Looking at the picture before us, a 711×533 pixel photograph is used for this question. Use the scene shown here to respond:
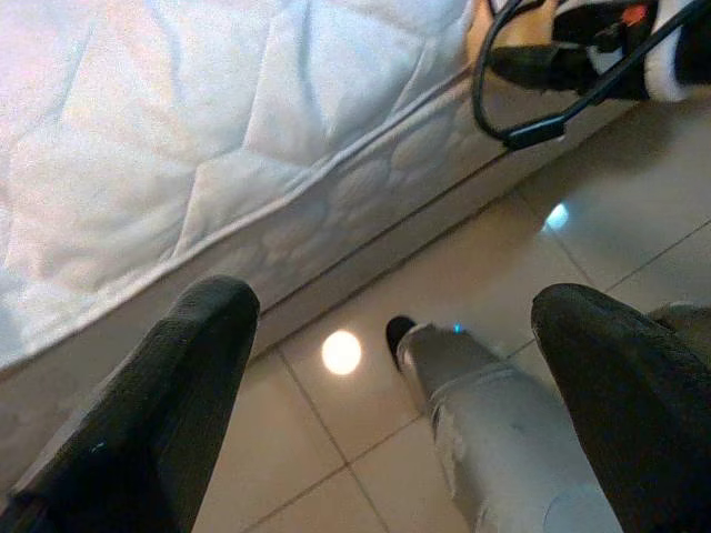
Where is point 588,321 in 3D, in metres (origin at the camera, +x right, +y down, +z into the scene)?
(0.044, 0.010, 0.085)

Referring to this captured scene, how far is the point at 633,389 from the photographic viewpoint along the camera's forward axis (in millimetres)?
70

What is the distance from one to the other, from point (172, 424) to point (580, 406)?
0.230ft

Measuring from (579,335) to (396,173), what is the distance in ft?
1.161

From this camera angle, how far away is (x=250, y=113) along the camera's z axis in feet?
0.999

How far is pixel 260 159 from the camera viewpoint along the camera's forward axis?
1.057 ft

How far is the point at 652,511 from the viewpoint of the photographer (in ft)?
0.214

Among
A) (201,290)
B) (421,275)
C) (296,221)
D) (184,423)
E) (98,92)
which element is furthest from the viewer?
(421,275)

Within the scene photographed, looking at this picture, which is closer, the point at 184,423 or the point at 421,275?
the point at 184,423

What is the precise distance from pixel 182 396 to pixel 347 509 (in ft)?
2.580

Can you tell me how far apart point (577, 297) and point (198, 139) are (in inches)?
10.72

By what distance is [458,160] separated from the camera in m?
0.475

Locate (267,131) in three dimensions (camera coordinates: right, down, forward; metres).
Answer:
(-0.062, -0.094, 0.313)

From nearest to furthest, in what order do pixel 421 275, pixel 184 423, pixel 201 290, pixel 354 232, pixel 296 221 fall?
pixel 184 423 → pixel 201 290 → pixel 296 221 → pixel 354 232 → pixel 421 275

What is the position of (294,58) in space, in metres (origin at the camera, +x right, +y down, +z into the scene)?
(-0.041, -0.139, 0.300)

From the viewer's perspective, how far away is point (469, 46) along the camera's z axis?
0.329 m

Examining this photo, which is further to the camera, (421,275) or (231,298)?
(421,275)

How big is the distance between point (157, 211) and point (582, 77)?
30.0 centimetres

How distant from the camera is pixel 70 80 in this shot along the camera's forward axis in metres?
0.289

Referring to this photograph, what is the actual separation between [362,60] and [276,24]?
2.41 inches

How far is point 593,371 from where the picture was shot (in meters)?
0.080

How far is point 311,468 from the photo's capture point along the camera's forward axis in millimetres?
773
